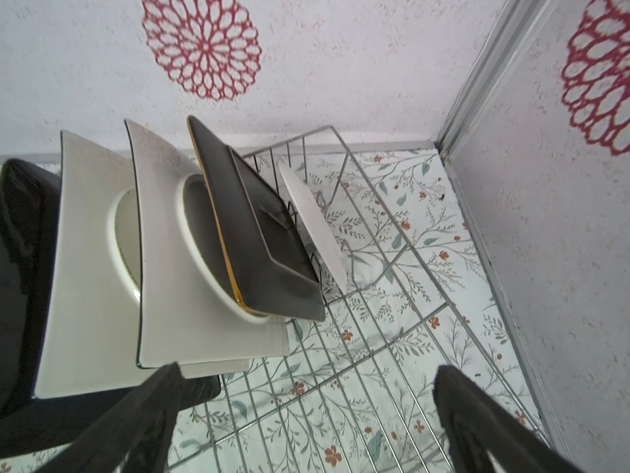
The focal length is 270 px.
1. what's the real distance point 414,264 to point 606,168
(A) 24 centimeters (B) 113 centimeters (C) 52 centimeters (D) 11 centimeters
(A) 24 centimeters
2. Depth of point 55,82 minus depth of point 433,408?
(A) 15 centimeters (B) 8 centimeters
(B) 8 centimeters
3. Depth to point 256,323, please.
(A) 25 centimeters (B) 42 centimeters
(A) 25 centimeters
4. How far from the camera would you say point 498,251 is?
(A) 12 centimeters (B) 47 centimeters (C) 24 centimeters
(B) 47 centimeters
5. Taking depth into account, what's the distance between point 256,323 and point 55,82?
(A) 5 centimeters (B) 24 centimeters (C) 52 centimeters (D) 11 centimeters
(C) 52 centimeters
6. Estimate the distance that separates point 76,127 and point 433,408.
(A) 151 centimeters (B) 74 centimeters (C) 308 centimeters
(B) 74 centimeters
